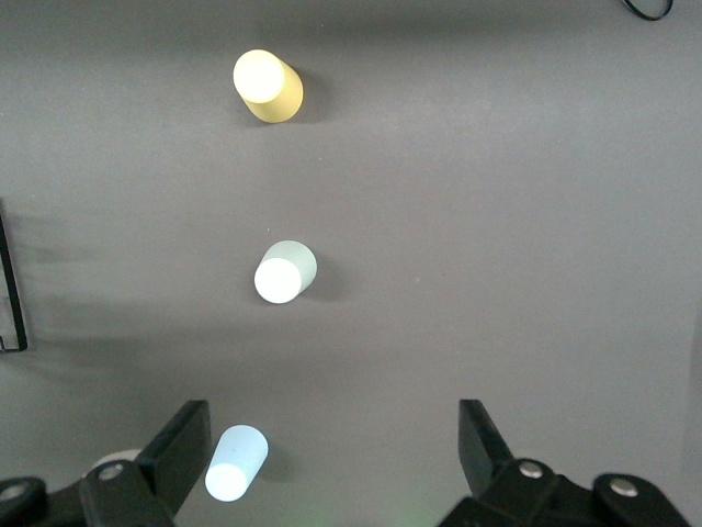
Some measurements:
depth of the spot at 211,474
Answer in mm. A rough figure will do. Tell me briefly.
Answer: It's roughly 550 millimeters from the lens.
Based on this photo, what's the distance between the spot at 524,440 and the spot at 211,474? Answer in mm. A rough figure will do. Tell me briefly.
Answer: 448 millimeters
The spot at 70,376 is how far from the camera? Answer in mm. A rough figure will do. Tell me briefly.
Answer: Looks like 629 millimeters.
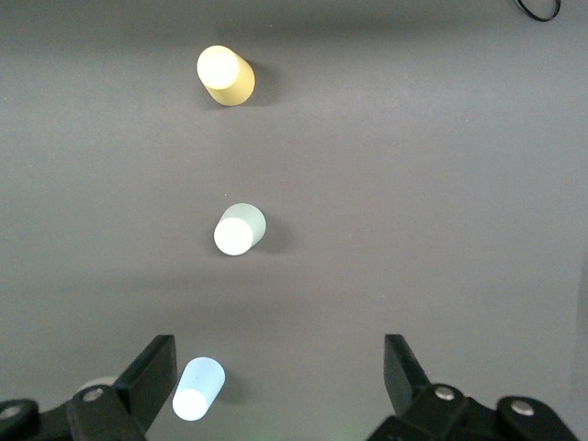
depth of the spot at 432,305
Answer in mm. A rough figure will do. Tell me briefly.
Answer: It's roughly 608 millimeters from the lens.
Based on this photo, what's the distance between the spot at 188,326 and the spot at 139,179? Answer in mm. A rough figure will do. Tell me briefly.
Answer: 268 millimeters
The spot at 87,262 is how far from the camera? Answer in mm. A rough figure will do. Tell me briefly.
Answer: Looks like 613 millimeters.
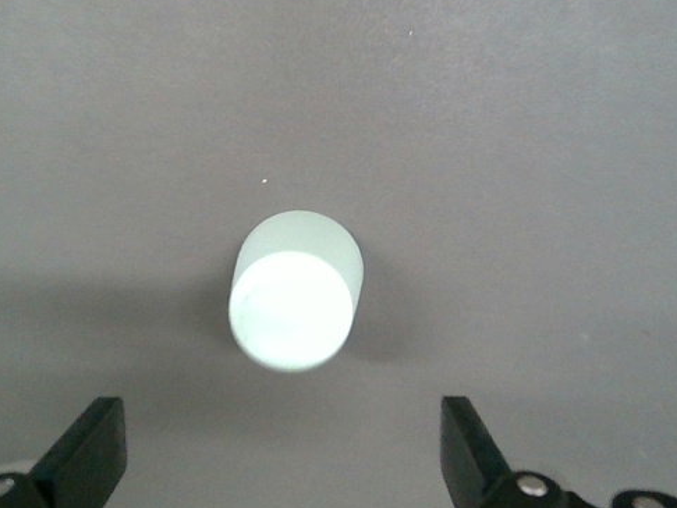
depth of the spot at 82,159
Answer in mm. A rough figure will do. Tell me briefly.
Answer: It's roughly 311 millimeters from the lens.
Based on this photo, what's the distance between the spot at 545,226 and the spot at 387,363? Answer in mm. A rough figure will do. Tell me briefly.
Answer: 126 millimeters
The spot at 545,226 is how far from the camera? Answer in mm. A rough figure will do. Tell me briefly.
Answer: Looks like 328 millimeters.
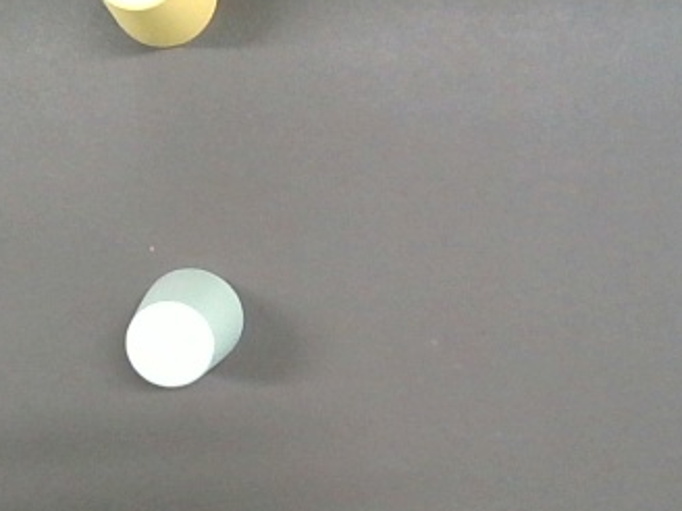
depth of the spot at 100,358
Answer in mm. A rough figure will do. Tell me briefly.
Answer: It's roughly 588 millimeters from the lens.
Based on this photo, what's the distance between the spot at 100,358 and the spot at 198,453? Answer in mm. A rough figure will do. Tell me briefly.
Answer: 103 millimeters
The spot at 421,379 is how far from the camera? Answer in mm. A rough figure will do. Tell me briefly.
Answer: Looks like 592 millimeters.
